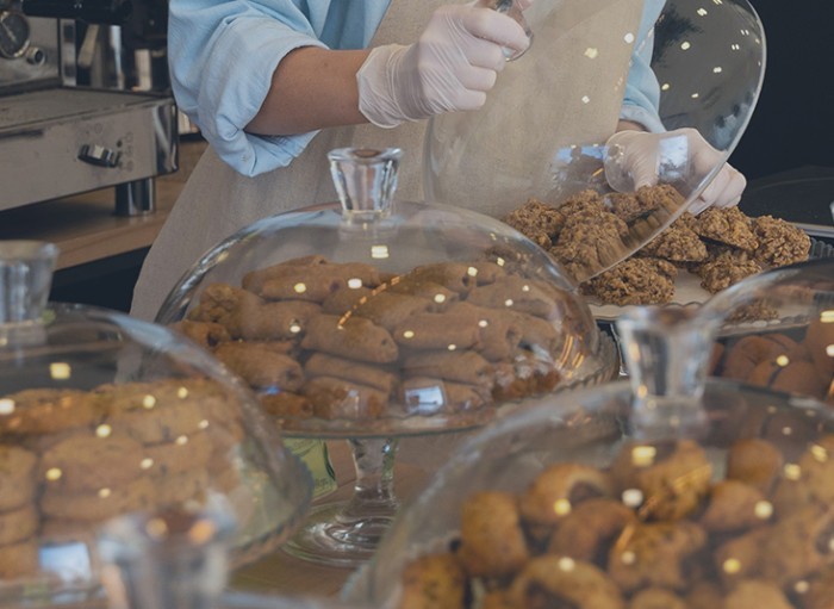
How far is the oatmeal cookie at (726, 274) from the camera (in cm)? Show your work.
Endpoints: (701, 286), (757, 260)
True span ~ 5.7 cm
Apparent span = sqrt((757 - 701)**2 + (286 - 260)**2) = 62 px
Focal length ~ 1980 px
Distance = focal length * true span / apparent span = 1980 * 5.7 / 62 = 182.0 cm
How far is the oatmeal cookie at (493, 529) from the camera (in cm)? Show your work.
Endpoints: (493, 491), (493, 577)
True span ~ 4.6 cm
Apparent span = 577 - 491 = 86 px
Distance = focal length * true span / apparent span = 1980 * 4.6 / 86 = 105.9 cm
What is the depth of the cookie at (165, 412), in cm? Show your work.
Endpoints: (107, 406), (220, 398)
True span ~ 6.7 cm
Apparent span = sqrt((220 - 107)**2 + (406 - 398)**2) = 113 px
Distance = focal length * true span / apparent span = 1980 * 6.7 / 113 = 117.4 cm
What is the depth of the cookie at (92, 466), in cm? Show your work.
Endpoints: (41, 459), (144, 459)
True span ~ 5.8 cm
Apparent span = 144 - 41 = 103 px
Distance = focal length * true span / apparent span = 1980 * 5.8 / 103 = 111.5 cm
